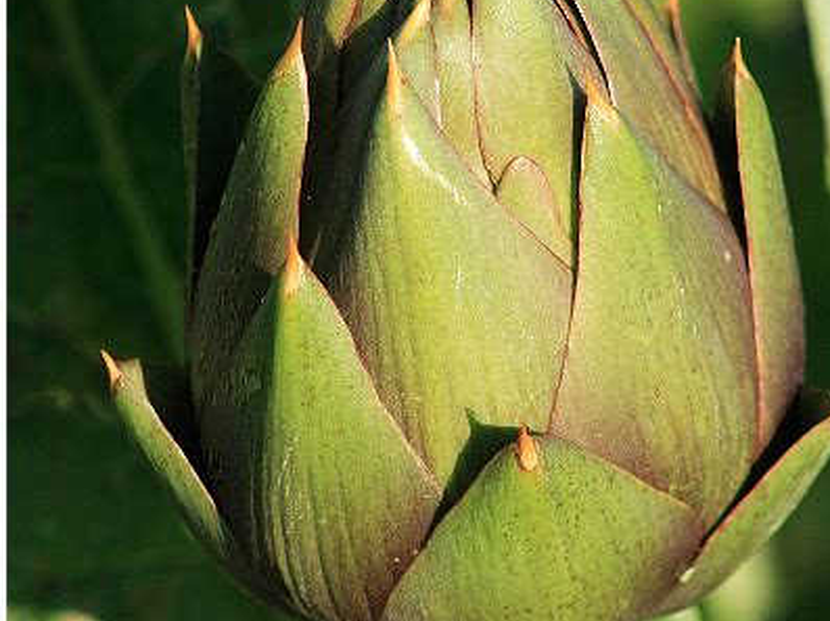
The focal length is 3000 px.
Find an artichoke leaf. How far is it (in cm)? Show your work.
Location: (446, 287)
Endpoints: (392, 57), (492, 425)
Apparent span = √((492 - 392)² + (425 - 57)²) = 381 px
Real span ≈ 4.5 cm
Distance from the camera = focal length × real span / apparent span = 3000 × 4.5 / 381 = 35.4 cm
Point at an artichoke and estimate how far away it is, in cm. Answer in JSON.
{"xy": [477, 304], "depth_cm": 35.2}
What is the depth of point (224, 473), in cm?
37.0
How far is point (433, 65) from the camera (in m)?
0.354
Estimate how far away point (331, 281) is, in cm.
35.8
